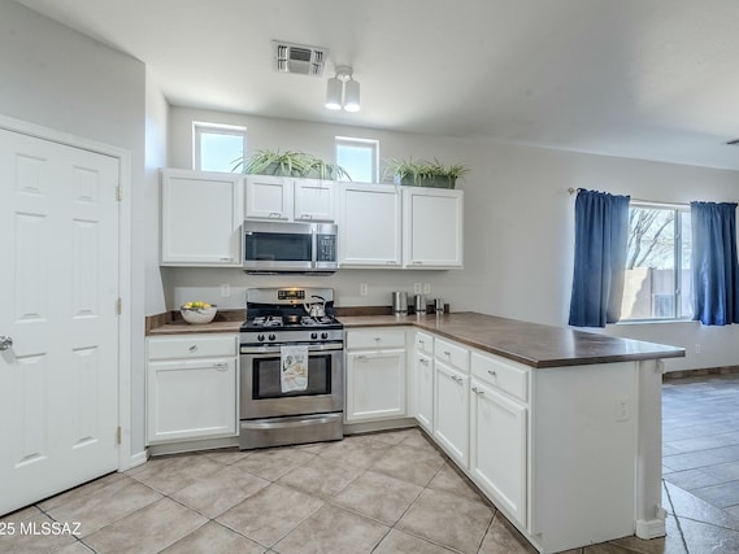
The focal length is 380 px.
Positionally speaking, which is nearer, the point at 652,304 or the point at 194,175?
the point at 194,175

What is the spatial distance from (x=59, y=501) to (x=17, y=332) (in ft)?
3.35

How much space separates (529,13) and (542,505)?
2.58 m

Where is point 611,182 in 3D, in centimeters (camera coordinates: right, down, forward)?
(296, -116, 457)

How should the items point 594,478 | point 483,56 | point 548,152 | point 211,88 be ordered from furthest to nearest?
point 548,152 → point 211,88 → point 483,56 → point 594,478

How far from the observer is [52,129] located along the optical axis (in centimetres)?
231

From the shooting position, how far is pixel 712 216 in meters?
4.87

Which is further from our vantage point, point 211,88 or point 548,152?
point 548,152

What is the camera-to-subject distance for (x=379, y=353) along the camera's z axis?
321cm

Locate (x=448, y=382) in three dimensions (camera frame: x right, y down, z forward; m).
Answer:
(0.55, 0.72, 2.62)

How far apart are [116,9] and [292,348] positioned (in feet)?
7.77

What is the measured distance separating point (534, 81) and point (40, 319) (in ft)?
11.9

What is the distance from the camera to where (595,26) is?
86.9 inches

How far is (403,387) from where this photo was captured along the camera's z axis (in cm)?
325

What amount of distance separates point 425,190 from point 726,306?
452 centimetres

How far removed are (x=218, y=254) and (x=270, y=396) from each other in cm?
123

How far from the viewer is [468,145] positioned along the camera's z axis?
4100 mm

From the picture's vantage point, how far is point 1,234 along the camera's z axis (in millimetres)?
2129

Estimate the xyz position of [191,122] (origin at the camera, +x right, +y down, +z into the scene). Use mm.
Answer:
(-1592, -1389, 3499)

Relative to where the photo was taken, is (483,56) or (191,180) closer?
(483,56)

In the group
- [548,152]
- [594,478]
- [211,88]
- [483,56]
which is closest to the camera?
[594,478]

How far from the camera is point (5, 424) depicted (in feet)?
7.08

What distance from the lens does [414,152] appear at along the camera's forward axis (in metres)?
3.99
